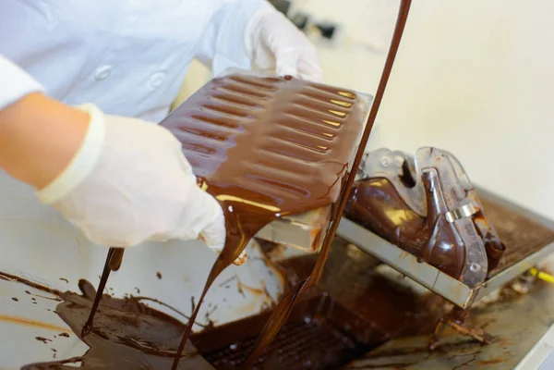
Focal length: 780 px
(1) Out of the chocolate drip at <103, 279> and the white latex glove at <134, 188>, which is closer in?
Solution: white latex glove
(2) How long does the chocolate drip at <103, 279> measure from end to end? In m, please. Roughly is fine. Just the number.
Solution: 0.11
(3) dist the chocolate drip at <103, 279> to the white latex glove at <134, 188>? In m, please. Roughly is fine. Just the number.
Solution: 0.23
